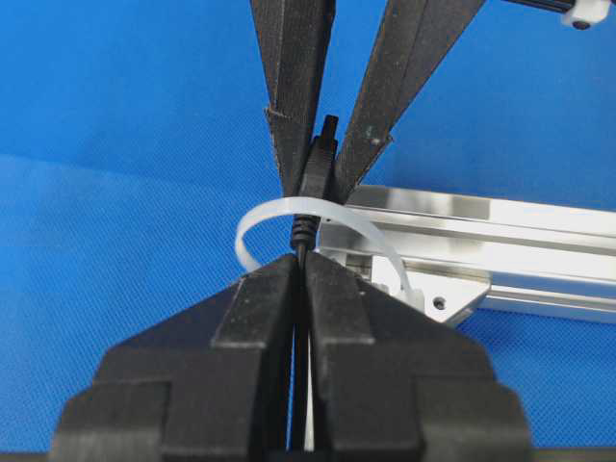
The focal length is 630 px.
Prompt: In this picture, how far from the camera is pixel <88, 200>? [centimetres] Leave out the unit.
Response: 23.4

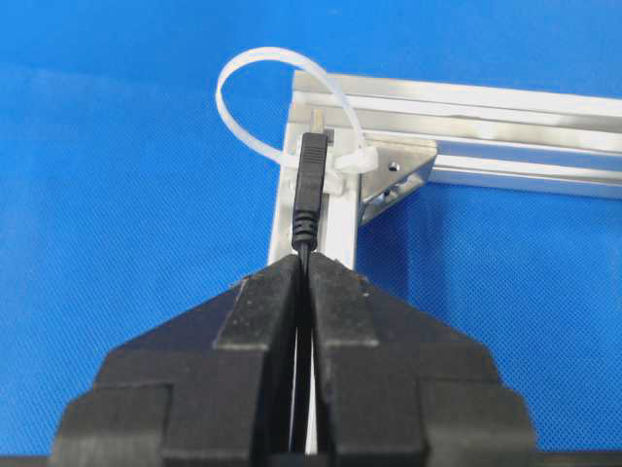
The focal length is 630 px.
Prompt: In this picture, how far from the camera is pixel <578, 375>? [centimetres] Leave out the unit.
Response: 21.2

